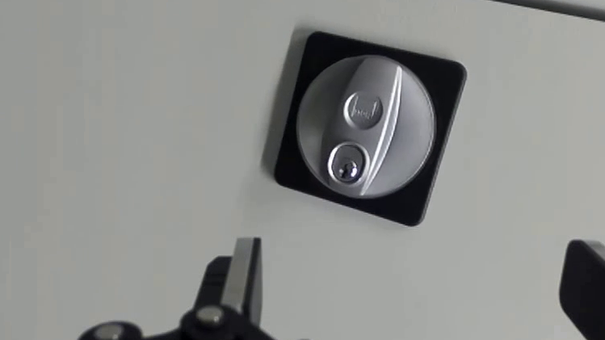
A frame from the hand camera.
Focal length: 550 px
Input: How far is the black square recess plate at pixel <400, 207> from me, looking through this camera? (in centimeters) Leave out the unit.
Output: 29.1
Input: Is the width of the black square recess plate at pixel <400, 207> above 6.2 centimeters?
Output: Yes.
